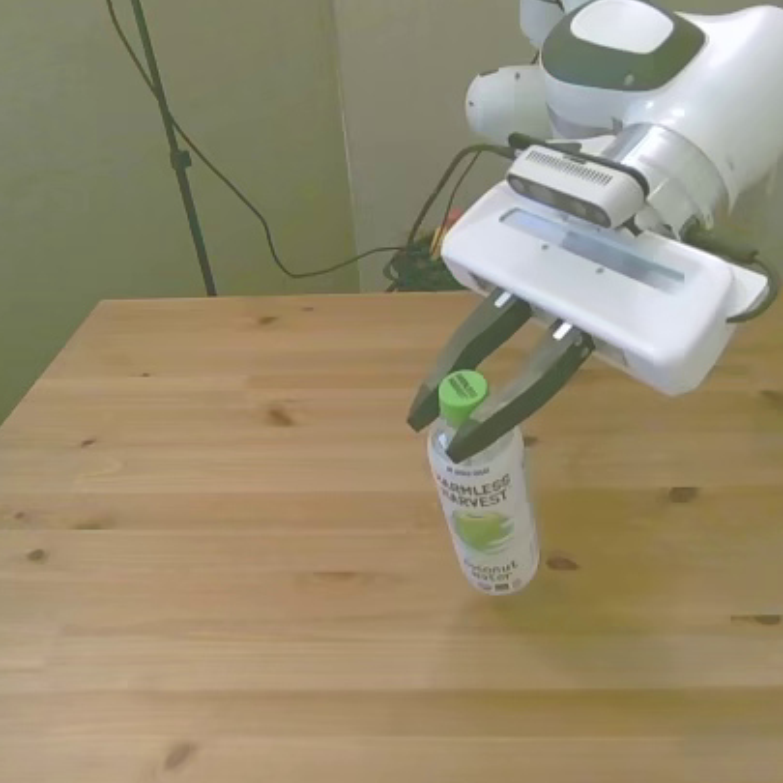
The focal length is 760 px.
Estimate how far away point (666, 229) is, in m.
0.436
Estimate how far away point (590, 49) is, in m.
0.480
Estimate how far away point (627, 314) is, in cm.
41.3
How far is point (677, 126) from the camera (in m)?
0.449
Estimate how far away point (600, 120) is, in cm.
50.5
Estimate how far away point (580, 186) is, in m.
0.470
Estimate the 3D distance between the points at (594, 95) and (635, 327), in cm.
17.4
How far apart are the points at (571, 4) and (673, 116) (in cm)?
26.1
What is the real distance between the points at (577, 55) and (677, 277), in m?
0.171
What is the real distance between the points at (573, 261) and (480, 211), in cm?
9.0
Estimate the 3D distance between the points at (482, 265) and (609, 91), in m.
0.136
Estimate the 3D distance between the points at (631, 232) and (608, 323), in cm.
6.5
